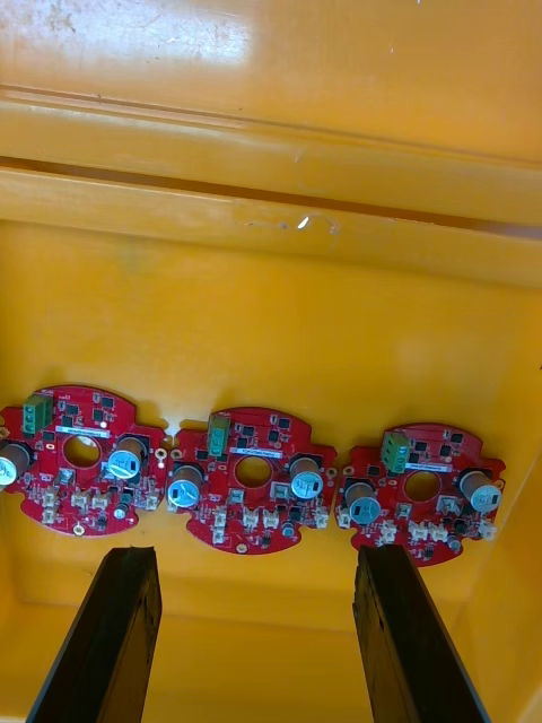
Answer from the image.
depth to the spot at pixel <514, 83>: 16.9cm
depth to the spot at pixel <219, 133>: 12.1cm
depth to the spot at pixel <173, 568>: 28.4cm
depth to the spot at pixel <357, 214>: 12.9cm
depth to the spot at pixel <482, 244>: 13.2cm
